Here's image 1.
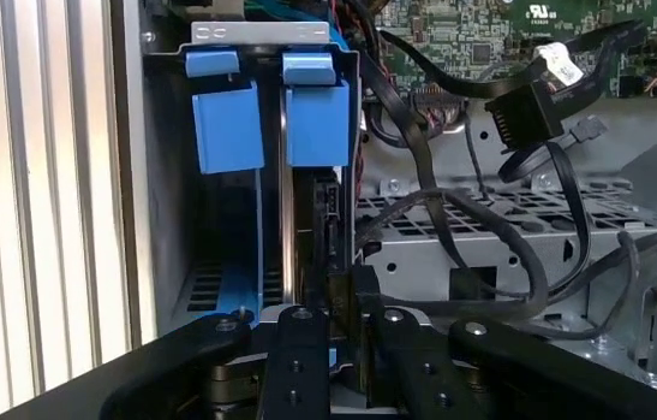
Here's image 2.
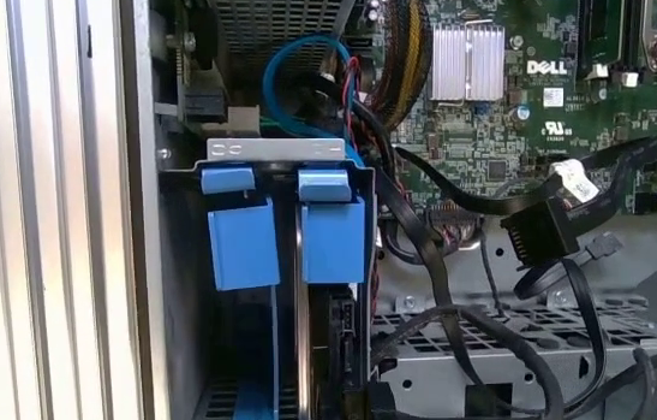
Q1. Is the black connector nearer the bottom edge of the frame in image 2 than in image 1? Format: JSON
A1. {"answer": "yes"}

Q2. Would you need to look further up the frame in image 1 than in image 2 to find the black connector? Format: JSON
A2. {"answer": "yes"}

